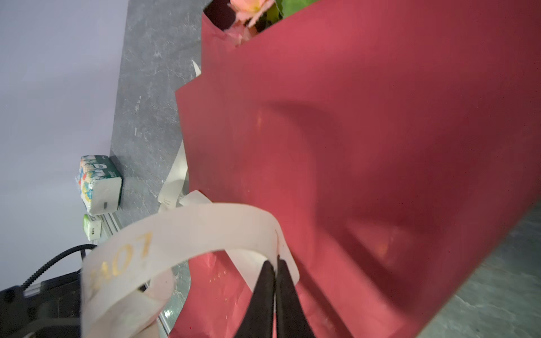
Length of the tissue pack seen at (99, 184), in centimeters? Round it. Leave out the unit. 16
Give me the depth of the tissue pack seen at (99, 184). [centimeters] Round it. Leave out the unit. 43
